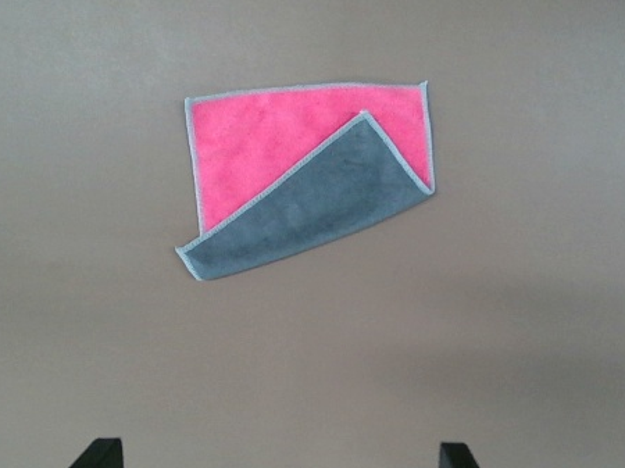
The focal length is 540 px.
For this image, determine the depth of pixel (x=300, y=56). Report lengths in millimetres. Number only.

537

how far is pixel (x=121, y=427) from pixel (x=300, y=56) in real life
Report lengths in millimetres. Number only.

444

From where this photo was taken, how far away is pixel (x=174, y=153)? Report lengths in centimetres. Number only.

55.4

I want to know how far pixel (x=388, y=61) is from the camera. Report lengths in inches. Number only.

20.5

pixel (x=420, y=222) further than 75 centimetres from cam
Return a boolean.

false

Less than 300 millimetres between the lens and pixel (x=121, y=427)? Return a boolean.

false

